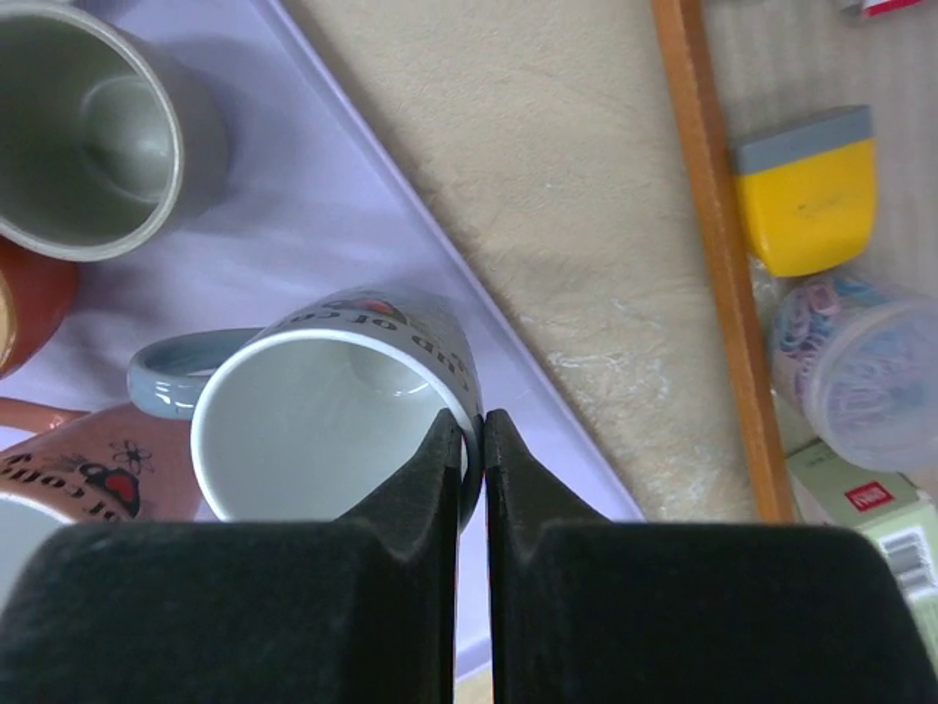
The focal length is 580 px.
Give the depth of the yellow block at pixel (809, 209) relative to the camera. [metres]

Looks like 0.20 m.

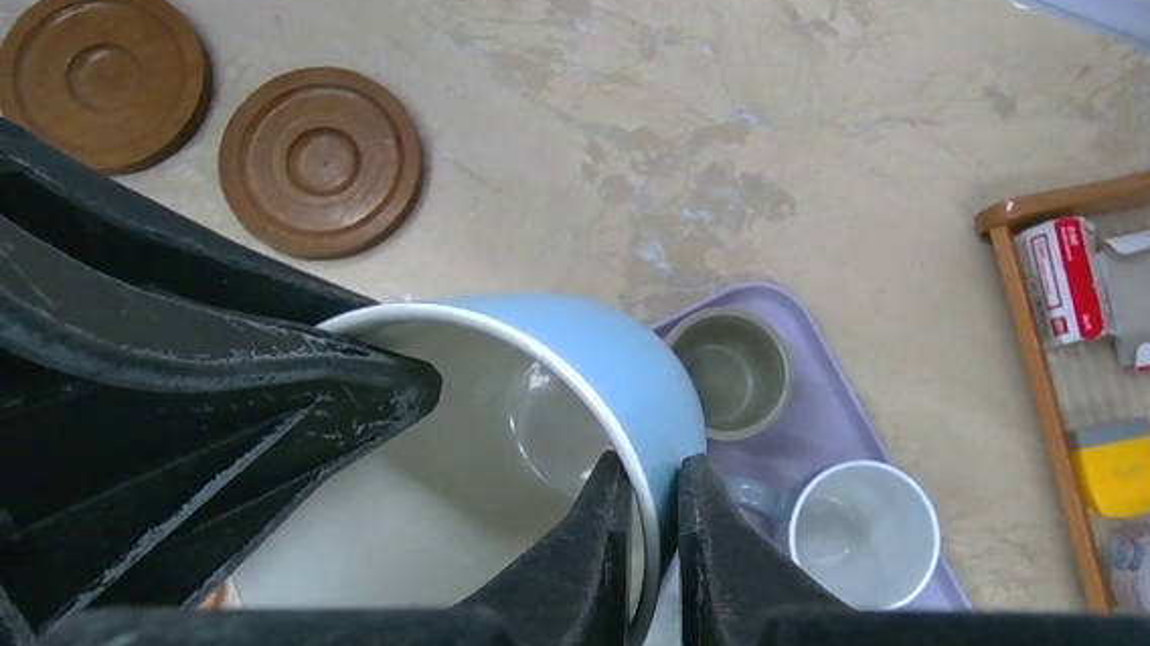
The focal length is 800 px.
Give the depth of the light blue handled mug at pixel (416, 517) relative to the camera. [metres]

Looks like 0.18 m.

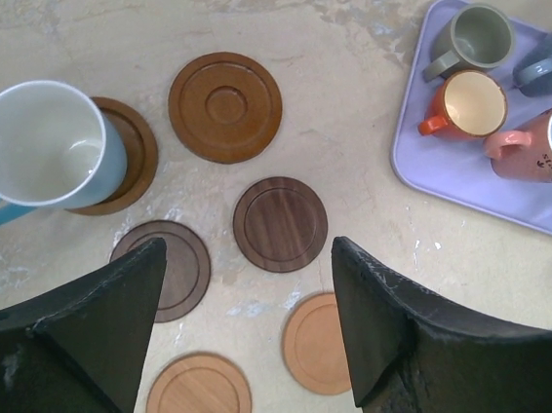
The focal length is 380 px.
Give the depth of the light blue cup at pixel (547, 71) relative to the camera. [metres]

Looks like 0.35 m.

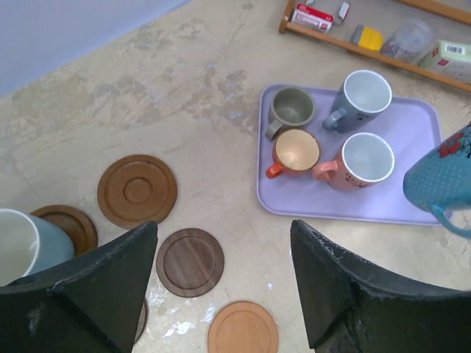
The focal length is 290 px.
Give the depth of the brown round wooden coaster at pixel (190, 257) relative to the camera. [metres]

Looks like 0.39 m.

